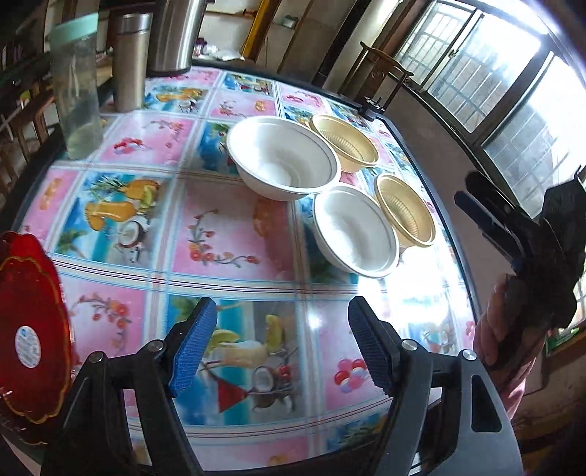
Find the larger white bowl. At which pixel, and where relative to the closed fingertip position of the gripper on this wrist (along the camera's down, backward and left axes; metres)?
(284, 158), offset (-0.157, -0.194, -0.005)

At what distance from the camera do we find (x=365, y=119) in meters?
0.59

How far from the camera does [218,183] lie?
27.0 cm

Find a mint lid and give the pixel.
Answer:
(74, 30)

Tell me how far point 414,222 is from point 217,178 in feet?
1.11

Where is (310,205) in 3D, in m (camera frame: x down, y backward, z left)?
(-0.046, -0.302, -0.039)

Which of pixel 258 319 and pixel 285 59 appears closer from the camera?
pixel 258 319

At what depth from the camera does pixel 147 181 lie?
236 mm

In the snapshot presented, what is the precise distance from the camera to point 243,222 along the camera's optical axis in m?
0.25

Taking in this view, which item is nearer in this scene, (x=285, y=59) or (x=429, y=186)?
(x=429, y=186)

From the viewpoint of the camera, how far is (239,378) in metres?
0.17

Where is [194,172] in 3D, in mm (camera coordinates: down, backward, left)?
(-87, -266, 111)

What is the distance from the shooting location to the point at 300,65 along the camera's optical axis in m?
1.77

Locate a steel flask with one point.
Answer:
(130,60)

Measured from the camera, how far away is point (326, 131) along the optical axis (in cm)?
40.3

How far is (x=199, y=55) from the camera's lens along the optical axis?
143.7 centimetres

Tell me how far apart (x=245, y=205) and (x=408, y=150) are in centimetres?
59.2

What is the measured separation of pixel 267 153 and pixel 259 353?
26.2 cm

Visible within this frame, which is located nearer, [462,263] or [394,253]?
[394,253]

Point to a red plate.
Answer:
(31, 326)

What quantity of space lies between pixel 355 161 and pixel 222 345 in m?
0.31
